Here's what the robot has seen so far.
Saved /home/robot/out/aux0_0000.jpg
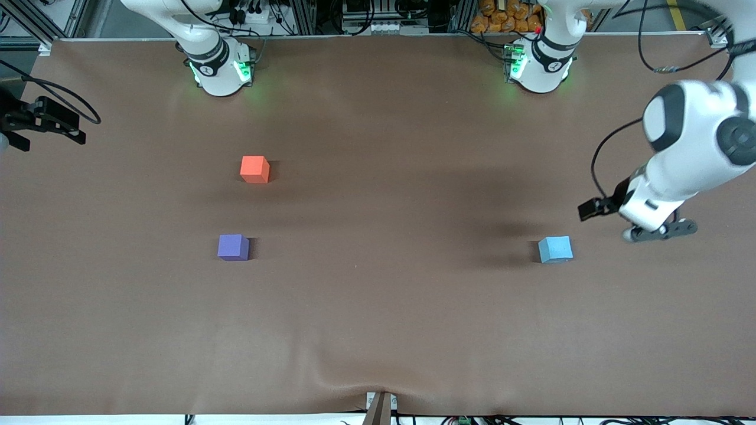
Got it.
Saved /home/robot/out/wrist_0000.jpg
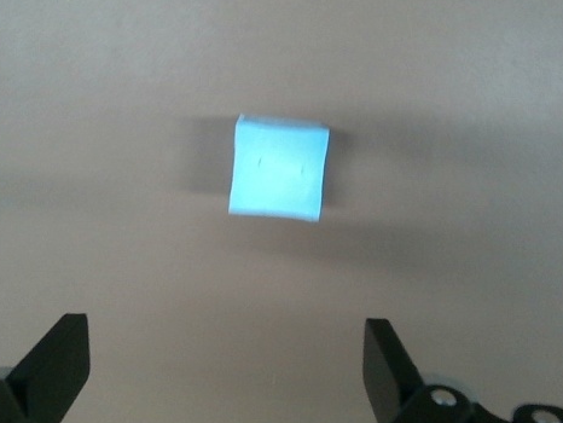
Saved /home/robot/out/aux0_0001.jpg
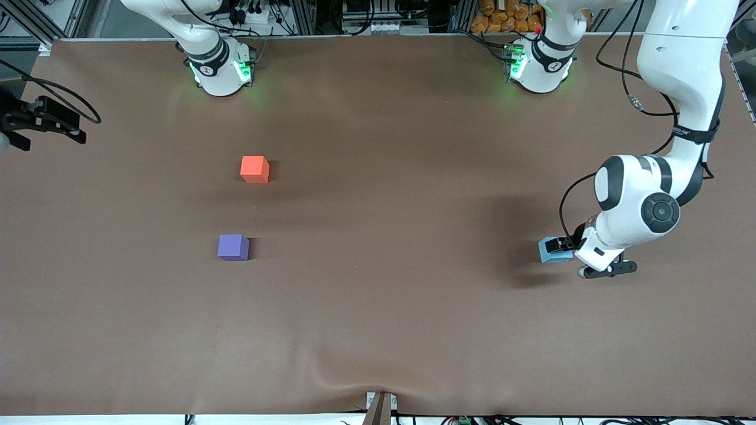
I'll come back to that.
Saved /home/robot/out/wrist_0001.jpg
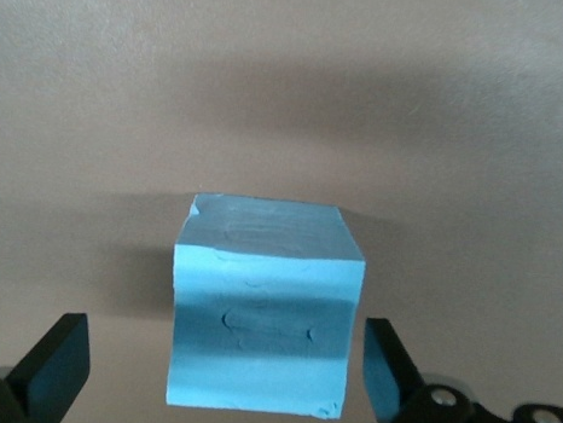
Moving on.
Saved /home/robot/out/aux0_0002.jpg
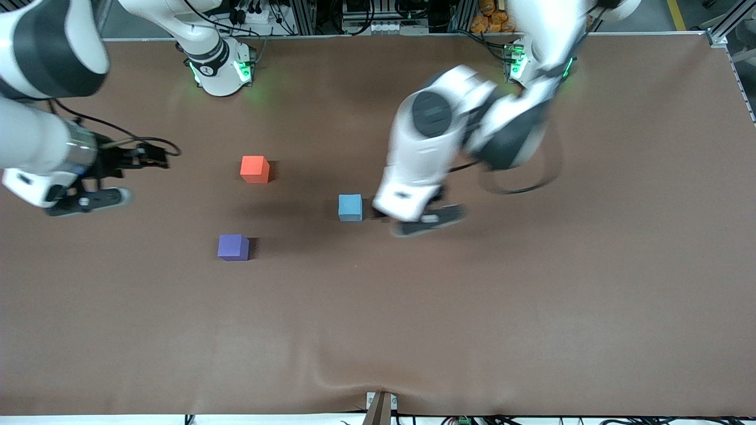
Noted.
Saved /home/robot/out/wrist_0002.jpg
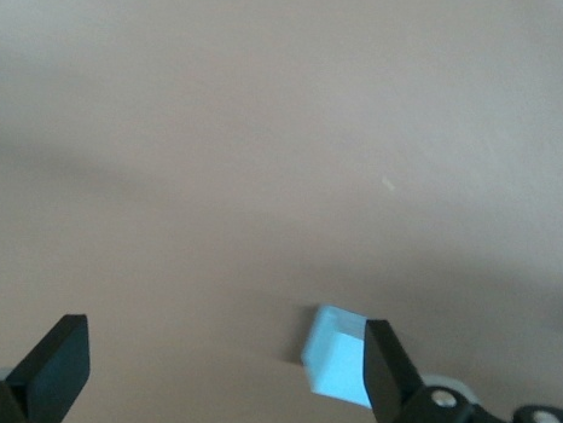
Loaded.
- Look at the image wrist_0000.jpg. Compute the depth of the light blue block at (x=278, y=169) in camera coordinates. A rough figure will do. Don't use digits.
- Thirty-one centimetres
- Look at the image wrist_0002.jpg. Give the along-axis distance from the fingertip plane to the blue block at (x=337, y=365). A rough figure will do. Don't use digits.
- Twenty-four centimetres
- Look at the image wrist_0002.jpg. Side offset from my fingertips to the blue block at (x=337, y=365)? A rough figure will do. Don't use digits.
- Eight centimetres to the right
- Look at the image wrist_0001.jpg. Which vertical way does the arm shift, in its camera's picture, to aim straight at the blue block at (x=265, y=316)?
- Up
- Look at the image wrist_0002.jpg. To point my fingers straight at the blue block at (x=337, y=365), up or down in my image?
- Down
